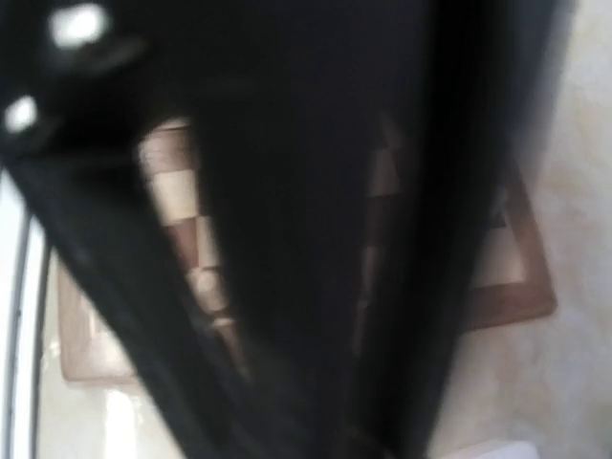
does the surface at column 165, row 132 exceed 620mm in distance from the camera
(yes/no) no
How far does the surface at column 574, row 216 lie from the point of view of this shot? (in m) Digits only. 0.313
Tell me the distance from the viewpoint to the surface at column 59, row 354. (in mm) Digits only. 252
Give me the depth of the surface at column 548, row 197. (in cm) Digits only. 31.7
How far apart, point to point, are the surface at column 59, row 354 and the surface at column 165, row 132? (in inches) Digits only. 5.7
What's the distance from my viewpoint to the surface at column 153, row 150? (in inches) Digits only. 11.4
